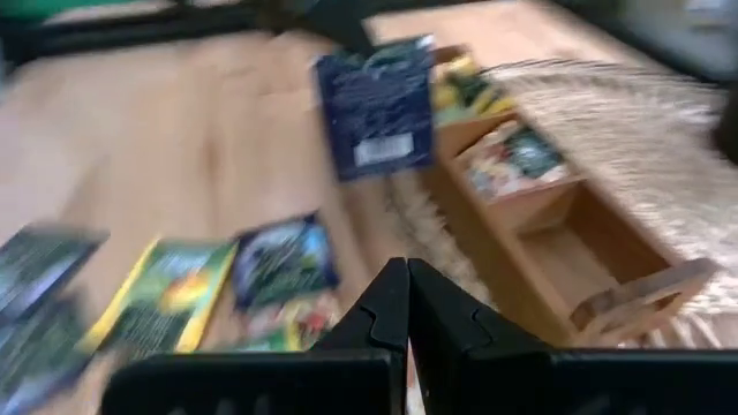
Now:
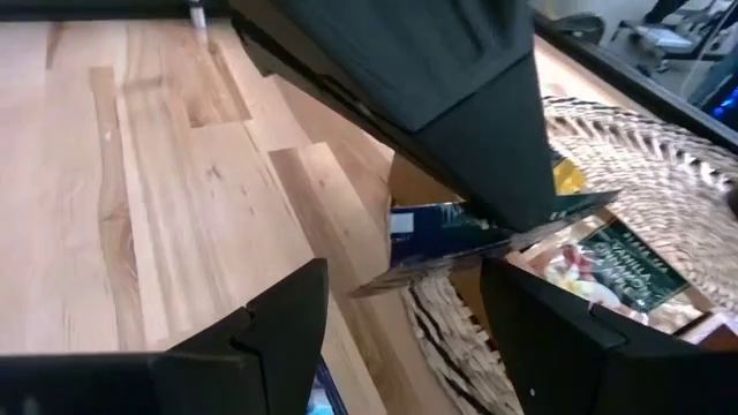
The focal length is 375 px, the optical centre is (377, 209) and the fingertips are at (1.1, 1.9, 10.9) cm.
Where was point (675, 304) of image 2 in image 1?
[555, 171]
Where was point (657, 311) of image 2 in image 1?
[543, 176]
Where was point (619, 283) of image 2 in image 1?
[522, 162]
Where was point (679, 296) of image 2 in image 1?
[560, 167]
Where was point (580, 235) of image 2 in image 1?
[503, 136]
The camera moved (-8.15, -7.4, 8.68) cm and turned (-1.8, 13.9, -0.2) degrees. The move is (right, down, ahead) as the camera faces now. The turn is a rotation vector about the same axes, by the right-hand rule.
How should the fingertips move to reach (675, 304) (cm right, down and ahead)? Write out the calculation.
In image 1: (555, 171)
Lens distortion: small
Without the rotation = (555, 171) rotated by (1.8, -13.9, 0.2) degrees = (454, 163)
Shift in x = 454 - 675 = -221 px
Pixels from centre = 454 - 377 = 77 px
Depth = (focal length * move right - pixels from centre * move ahead) / shift = (375 * (-8.15) - 77 * 8.68) / (-221) = (-3056.25 - 668.36) / (-221) = -3724.61 / (-221) = 16.9 cm
Right of the camera: about 13.6 cm
Down from the camera: about 4.4 cm
Offset = (right, down, depth) - fingertips = (13.6, 4.4, 16.9) - (1.1, 1.9, 10.9) = (12.5, 2.5, 6.0) cm
Is that point where the fingertips would close? no
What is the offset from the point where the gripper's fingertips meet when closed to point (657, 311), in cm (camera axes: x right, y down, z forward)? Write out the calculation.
In image 1: (543, 176)
Lens distortion: small
Without the rotation = (543, 176) rotated by (1.8, -13.9, 0.2) degrees = (443, 167)
Shift in x = 443 - 657 = -214 px
Pixels from centre = 443 - 377 = 66 px
Depth = (focal length * move right - pixels from centre * move ahead) / shift = (375 * (-8.15) - 66 * 8.68) / (-214) = (-3056.25 - 572.88) / (-214) = -3629.13 / (-214) = 17.0 cm
Right of the camera: about 12.9 cm
Down from the camera: about 4.7 cm
Offset = (right, down, depth) - fingertips = (12.9, 4.7, 17.0) - (1.1, 1.9, 10.9) = (11.8, 2.8, 6.1) cm
Is that point where the fingertips would close? no
